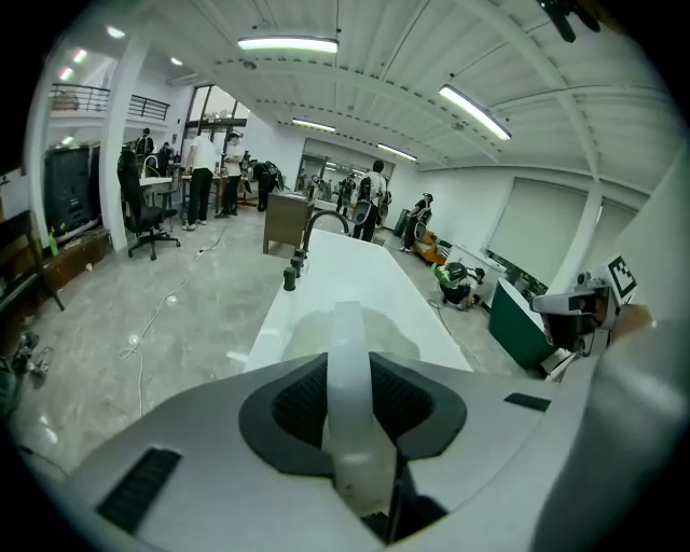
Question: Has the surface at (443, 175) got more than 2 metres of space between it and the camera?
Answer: yep

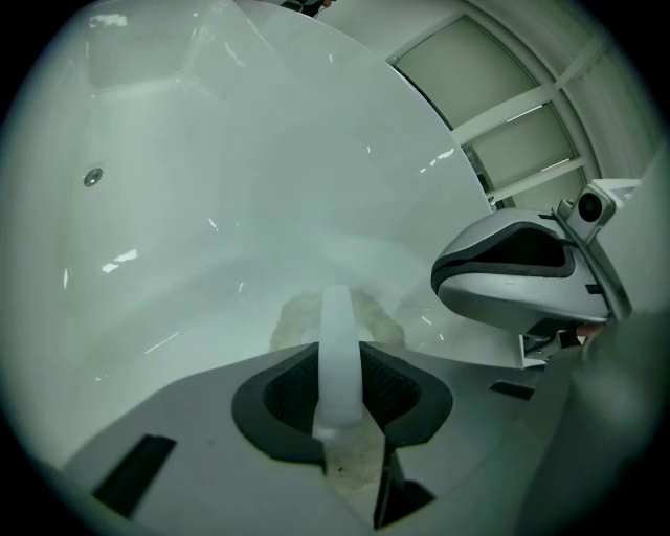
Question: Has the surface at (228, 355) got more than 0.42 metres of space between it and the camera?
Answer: nope

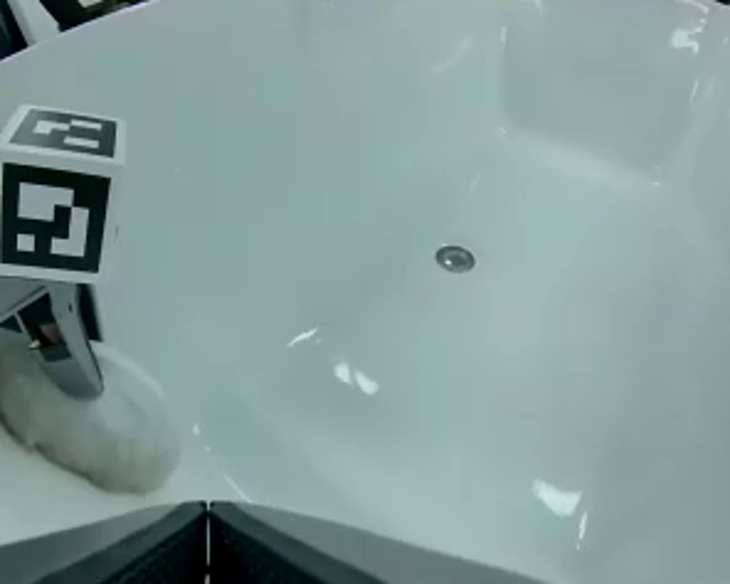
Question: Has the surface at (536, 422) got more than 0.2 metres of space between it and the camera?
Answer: yep

